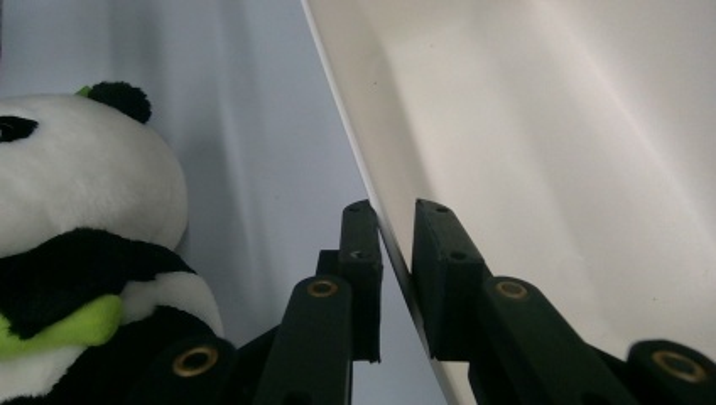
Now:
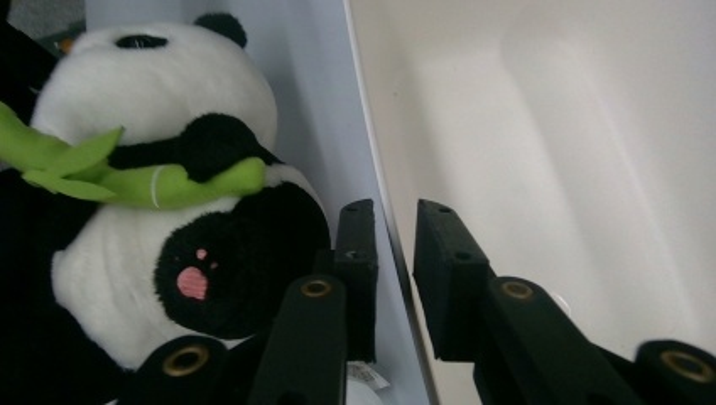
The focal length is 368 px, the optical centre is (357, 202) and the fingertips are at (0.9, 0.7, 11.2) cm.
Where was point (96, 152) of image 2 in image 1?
out of view
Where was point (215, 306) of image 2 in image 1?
out of view
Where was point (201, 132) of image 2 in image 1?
[25, 279]
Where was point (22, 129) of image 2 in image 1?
out of view
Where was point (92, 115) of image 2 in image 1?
out of view
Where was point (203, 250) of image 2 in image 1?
out of view
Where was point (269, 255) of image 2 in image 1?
out of view
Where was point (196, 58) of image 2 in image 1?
[66, 152]
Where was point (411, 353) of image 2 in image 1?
out of view
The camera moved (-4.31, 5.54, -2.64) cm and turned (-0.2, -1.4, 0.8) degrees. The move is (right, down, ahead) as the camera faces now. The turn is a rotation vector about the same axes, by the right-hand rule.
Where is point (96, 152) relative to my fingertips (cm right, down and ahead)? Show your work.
Match in image 1: out of view, so can't triangulate
Depth ≈ 13.9 cm
Right of the camera = (x − centre x) × depth / focal length = (96 − 357) × 13.9 / 368 = -9.9 cm
Down from the camera = (y − centre y) × depth / focal length = (152 − 202) × 13.9 / 368 = -1.9 cm
Offset = (right, down, depth) − fingertips = (-9.9, -1.9, 13.9) − (0.9, 0.7, 11.2) = (-10.8, -2.6, 2.7) cm
Between the fingers? no
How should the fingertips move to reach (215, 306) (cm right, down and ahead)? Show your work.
Match in image 1: out of view, so can't triangulate
Depth ≈ 12.3 cm
Right of the camera = (x − centre x) × depth / focal length = (215 − 357) × 12.3 / 368 = -4.7 cm
Down from the camera = (y − centre y) × depth / focal length = (306 − 202) × 12.3 / 368 = 3.5 cm
Offset = (right, down, depth) − fingertips = (-4.7, 3.5, 12.3) − (0.9, 0.7, 11.2) = (-5.6, 2.8, 1.1) cm
Between the fingers? no
